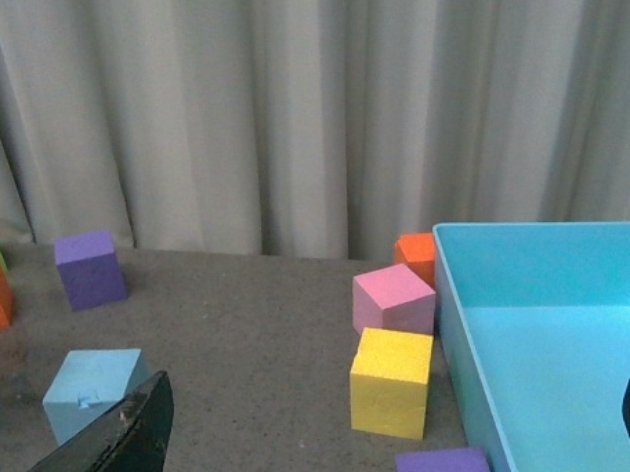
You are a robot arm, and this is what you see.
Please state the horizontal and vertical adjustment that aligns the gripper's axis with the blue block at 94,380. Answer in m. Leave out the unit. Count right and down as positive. (-0.197, 0.216)
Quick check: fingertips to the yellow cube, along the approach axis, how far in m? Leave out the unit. 0.255
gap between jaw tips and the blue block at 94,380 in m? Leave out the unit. 0.379
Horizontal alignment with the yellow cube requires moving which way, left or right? right
